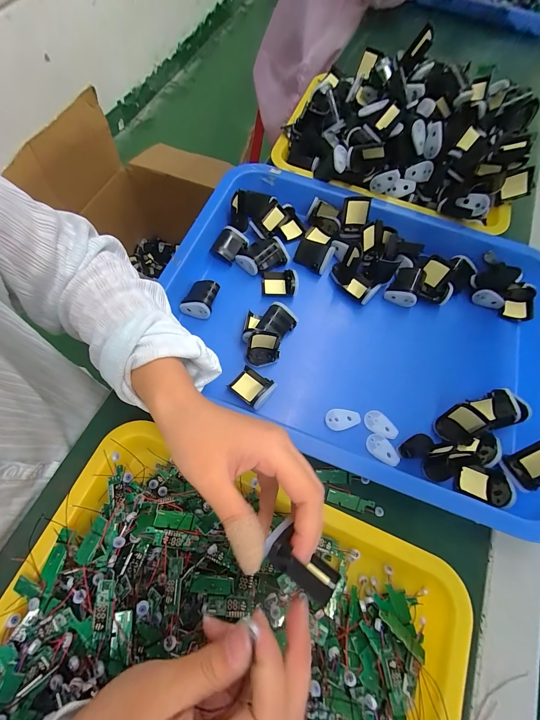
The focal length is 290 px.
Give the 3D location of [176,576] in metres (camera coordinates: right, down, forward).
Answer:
(-0.071, 0.163, 0.196)

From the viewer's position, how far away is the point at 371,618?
0.222 metres

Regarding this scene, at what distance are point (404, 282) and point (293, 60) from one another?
816mm

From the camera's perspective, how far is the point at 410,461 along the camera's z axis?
28.9 cm

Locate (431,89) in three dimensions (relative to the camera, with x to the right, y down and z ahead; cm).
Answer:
(19.0, -32.0, 40.6)

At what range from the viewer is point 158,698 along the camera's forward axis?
0.112 metres

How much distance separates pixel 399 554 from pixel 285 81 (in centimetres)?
114.6

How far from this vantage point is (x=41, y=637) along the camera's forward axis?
0.169 meters

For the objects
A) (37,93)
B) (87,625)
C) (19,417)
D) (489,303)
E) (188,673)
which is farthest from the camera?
(37,93)

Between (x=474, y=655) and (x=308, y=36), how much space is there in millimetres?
1089

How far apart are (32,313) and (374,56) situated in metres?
0.544

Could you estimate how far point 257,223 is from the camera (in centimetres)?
39.7

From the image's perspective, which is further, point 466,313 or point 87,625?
point 466,313

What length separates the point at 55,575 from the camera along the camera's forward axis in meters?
0.187

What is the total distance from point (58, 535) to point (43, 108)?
185.0 centimetres

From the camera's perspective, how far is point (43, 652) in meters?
0.167

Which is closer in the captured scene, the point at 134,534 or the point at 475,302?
the point at 134,534

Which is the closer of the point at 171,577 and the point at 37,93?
the point at 171,577

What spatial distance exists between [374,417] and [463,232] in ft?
0.862

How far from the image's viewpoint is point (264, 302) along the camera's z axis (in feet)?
1.160

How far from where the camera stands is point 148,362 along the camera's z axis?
0.204 metres

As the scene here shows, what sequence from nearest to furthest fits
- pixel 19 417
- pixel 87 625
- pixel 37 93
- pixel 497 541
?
pixel 87 625
pixel 19 417
pixel 497 541
pixel 37 93

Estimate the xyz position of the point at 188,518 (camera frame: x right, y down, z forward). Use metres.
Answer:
(-0.067, 0.129, 0.215)
